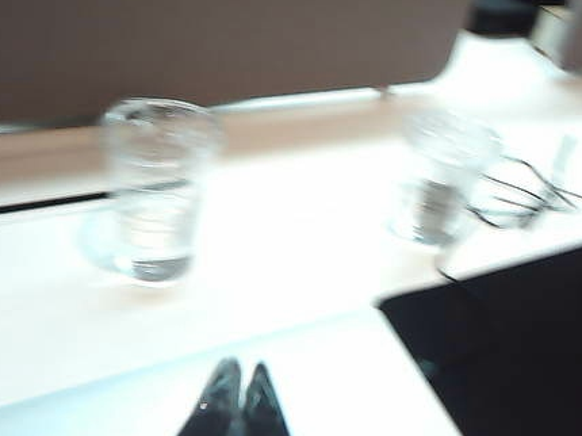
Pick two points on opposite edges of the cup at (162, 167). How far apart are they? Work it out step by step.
Actual size ~ 16.0 cm
Edges: (162, 99), (162, 283)
Size in pixels = 283 - 99 = 184 px
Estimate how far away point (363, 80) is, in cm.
83.6
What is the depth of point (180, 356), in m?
0.48
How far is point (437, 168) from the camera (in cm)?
56.0
